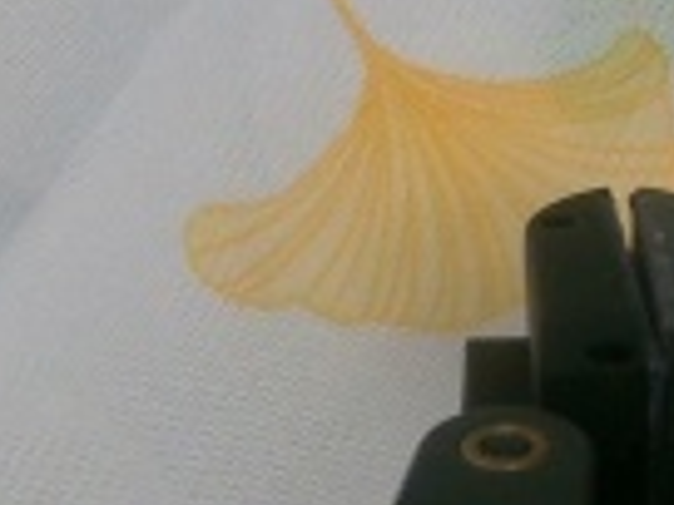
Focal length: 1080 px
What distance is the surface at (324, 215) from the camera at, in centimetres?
about 11.7cm
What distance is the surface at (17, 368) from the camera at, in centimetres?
about 11.6cm
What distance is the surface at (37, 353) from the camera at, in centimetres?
about 11.6cm
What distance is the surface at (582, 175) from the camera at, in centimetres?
about 11.5cm
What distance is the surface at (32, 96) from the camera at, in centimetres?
about 12.7cm
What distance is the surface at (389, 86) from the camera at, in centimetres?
about 12.2cm
